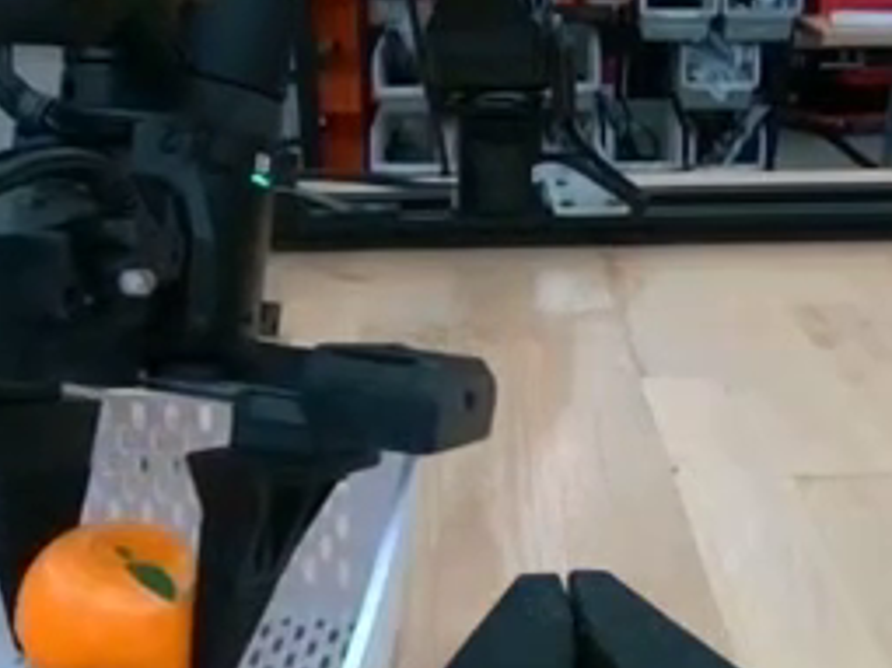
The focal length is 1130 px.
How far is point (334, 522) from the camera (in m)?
0.361
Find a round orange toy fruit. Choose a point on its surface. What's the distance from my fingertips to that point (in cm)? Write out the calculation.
Where the fingertips would meet: pixel (556, 615), depth ~ 10.9 cm
Round orange toy fruit: pixel (106, 592), depth ~ 29.2 cm
Forward = object depth - fingertip depth = 29.2 - 10.9 = 18.3 cm
Right of the fingertips ~ -9.9 cm
Down from the fingertips ~ 2.5 cm
Straight-line distance = sqrt(forward**2 + right**2 + down**2) = sqrt(18.3**2 + (-9.9)**2 + 2.5**2) = 21.0 cm
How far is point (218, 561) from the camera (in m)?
0.288
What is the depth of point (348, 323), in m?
0.606
